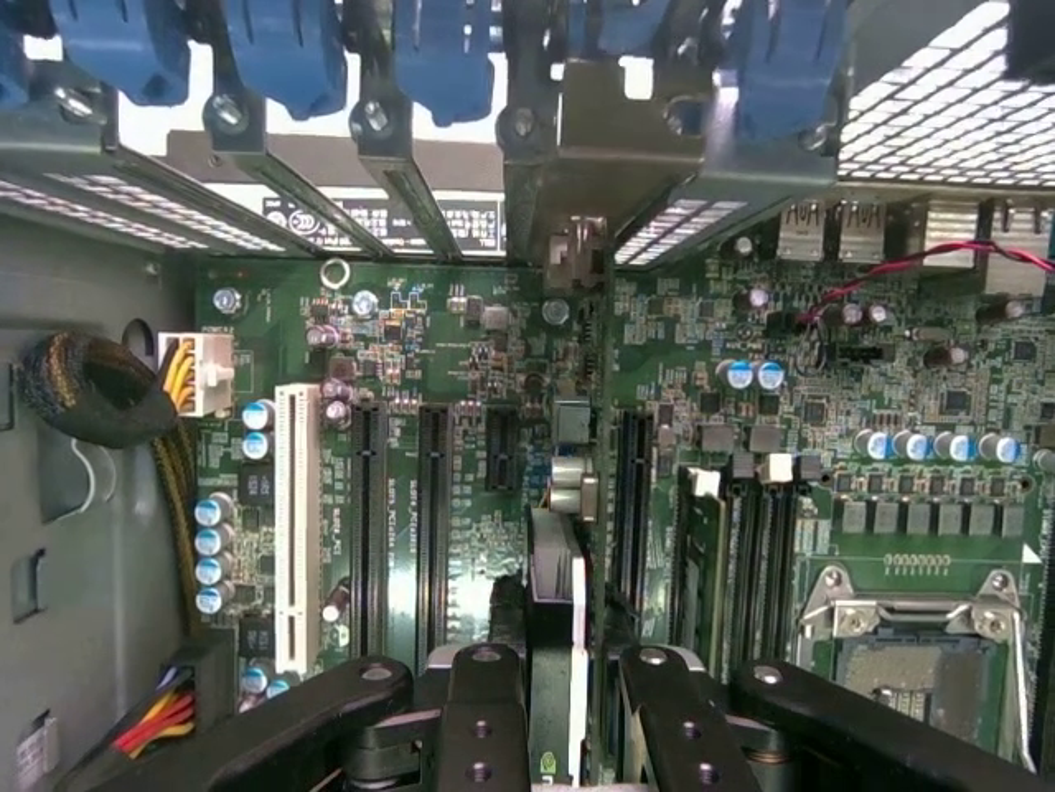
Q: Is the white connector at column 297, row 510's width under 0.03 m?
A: Yes.
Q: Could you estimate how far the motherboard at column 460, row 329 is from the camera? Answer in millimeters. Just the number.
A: 200
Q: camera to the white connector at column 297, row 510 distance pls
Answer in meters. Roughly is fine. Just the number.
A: 0.19
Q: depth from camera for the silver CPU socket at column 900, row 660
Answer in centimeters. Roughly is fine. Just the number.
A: 21
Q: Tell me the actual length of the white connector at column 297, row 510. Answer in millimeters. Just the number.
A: 87
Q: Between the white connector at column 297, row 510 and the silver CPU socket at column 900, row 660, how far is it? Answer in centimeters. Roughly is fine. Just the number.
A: 20
